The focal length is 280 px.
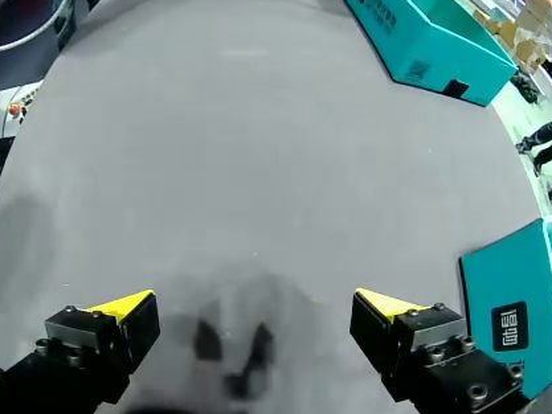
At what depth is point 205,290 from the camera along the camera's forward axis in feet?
0.839

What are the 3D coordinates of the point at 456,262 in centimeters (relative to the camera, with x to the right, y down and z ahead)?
(24.4, 7.7, 31.8)

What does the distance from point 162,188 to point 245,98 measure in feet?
0.558

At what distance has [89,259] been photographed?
0.790 feet

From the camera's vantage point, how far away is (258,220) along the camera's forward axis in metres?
0.295

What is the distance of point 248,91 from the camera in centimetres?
36.8

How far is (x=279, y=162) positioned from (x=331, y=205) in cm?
7.9

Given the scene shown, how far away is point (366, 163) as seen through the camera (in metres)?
0.353

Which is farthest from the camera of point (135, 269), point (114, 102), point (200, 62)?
point (200, 62)

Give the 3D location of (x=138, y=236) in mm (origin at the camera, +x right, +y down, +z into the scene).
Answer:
(-140, 31, 263)

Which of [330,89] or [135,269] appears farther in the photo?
[330,89]

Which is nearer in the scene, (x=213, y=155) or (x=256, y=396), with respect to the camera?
(x=256, y=396)

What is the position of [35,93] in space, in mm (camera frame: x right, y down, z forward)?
(-665, -312, 516)

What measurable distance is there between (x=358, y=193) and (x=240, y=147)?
6.00 inches

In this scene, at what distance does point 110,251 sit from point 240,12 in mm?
499

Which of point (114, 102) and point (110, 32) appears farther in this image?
point (110, 32)

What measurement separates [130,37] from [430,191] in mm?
558

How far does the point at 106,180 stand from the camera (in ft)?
0.915

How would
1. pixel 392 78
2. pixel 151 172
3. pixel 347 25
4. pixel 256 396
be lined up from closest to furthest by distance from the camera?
pixel 256 396
pixel 151 172
pixel 392 78
pixel 347 25

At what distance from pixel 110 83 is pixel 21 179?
0.192 m

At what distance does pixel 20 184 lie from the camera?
25.0 centimetres

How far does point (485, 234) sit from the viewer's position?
0.347 m

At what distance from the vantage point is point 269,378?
0.758 feet
